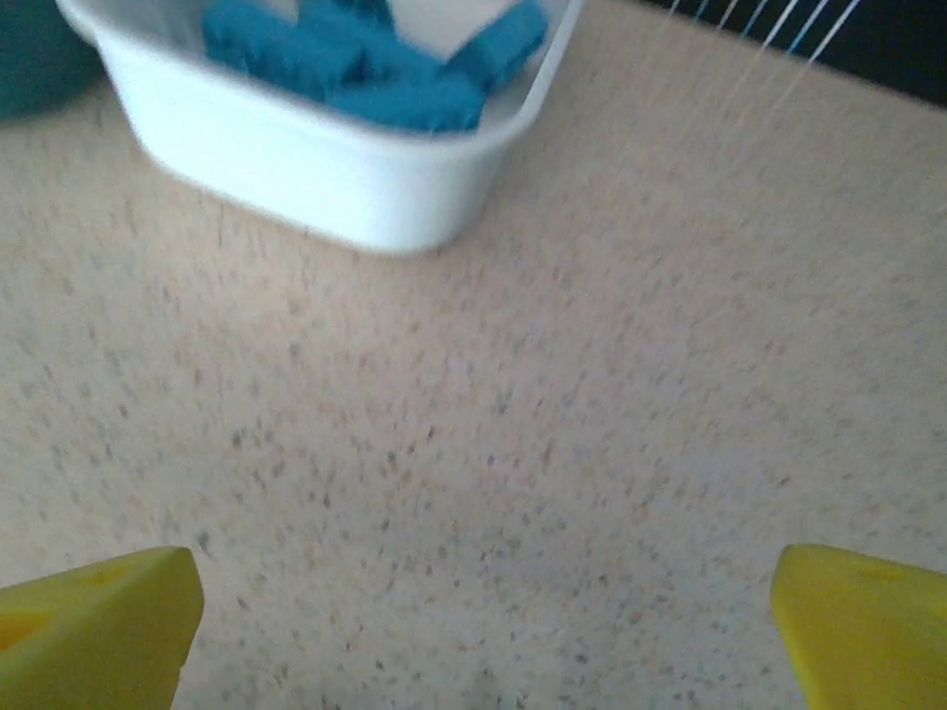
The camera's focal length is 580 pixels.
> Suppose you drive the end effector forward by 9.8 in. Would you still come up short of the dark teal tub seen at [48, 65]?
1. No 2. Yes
1. No
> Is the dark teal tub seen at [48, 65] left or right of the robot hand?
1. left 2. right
1. left
